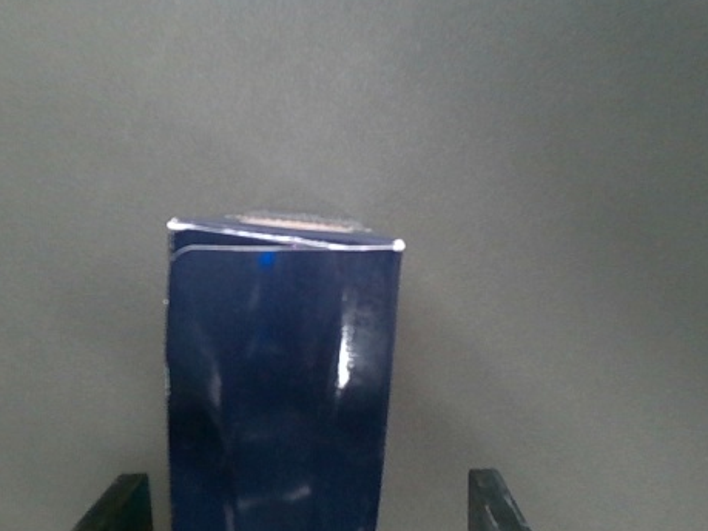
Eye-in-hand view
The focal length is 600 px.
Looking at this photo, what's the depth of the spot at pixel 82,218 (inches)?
9.0 inches

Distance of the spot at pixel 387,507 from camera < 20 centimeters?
nope

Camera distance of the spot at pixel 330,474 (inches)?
4.6 inches

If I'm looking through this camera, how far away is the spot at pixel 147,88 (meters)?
0.226 meters

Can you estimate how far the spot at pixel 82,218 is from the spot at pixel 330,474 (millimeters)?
161 millimeters

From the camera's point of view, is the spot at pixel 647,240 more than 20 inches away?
nope

